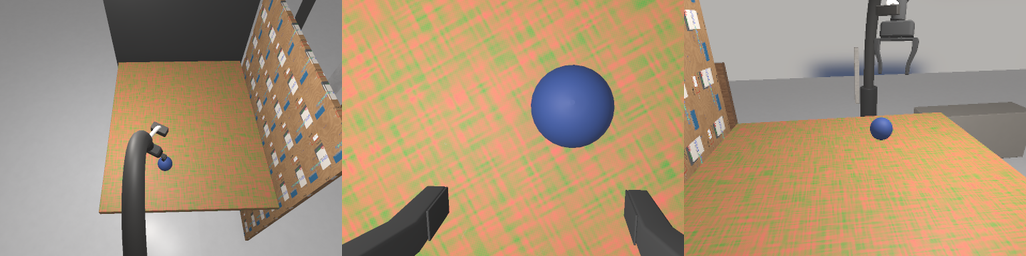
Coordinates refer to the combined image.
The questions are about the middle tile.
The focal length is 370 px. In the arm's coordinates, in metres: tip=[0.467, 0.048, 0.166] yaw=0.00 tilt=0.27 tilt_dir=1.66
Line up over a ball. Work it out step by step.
Ball: pixel (572, 106)
Spot straight below the gripper: (555, 168)
Error right in the picture: about 0.014 m
Error up in the picture: about 0.049 m
Picture right, in the arm's axes = (cos(yaw), sin(yaw)) = (cos(0.00), sin(0.00)) = (1.000, 0.000)
Picture up, in the arm's axes = (-sin(yaw), cos(yaw)) = (0.000, 1.000)
Move = error right * picture right + error up * picture up = 0.014 * (1.000, 0.000) + 0.049 * (0.000, 1.000) = (0.014, 0.049) m
New position = tip + move = (0.467, 0.048) + (0.014, 0.049) = (0.481, 0.097) m
Distance to move = sqrt(0.014^2 + 0.049^2) = 0.051 m
Lined up before moving (within 0.02 m)? 0.051 >= 0.02, so no
